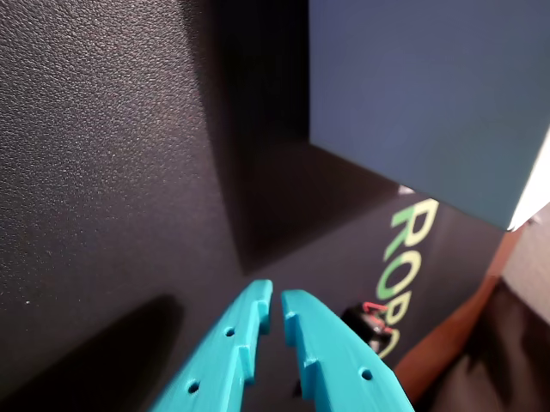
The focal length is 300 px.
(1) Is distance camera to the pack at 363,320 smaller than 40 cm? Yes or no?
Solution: yes
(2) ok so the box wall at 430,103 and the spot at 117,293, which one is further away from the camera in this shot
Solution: That would be the spot at 117,293.
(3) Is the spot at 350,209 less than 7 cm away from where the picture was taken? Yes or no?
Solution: no
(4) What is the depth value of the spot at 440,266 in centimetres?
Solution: 26.0 cm or so.
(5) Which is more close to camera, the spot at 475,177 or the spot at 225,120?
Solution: Pretty sure it's the spot at 475,177.
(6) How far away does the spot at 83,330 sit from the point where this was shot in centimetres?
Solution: Depth: 11.2 cm.
